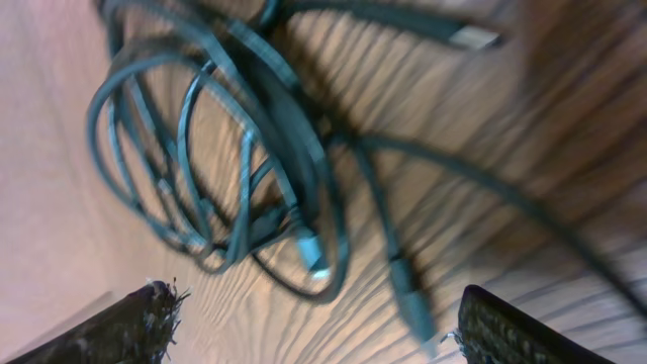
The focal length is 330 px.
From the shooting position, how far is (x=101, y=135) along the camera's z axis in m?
0.25

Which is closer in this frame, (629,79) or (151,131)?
(629,79)

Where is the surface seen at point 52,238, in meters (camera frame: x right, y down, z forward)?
(-0.363, 0.078, 0.439)

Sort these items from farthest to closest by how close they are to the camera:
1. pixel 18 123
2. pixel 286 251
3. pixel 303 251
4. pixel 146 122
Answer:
pixel 18 123 > pixel 146 122 > pixel 286 251 > pixel 303 251

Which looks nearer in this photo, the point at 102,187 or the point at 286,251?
the point at 286,251

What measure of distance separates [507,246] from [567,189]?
0.079 feet

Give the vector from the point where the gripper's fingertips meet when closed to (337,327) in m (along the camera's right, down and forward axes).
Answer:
(0.009, 0.044, 0.080)

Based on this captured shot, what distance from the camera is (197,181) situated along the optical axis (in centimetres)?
19.2

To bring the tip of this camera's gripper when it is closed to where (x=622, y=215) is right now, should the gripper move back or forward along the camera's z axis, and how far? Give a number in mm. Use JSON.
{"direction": "back", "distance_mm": 20}

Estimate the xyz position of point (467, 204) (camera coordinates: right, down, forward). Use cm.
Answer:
(4.3, 0.7, 9.6)

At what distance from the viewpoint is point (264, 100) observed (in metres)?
0.12

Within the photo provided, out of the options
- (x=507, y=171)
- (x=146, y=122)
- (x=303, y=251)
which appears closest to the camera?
(x=507, y=171)

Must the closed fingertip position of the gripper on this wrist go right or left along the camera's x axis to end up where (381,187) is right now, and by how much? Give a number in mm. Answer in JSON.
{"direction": "right", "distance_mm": 21}

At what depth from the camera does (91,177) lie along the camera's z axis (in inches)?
12.94

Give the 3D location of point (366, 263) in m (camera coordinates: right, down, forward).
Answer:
(0.019, 0.034, 0.136)

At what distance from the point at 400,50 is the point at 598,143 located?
5.0cm

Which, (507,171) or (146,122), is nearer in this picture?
(507,171)

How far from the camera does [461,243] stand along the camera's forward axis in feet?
0.34

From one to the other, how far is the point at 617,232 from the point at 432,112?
5.2 centimetres

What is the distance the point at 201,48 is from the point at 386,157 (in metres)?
0.08

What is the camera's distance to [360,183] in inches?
4.62

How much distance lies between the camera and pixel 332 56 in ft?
0.33

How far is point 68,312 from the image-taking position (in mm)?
629

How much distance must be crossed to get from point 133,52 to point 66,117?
0.19 metres

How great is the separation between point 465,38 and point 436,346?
0.12 meters

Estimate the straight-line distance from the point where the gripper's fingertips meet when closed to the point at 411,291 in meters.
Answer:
0.04

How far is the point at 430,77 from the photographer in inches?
3.37
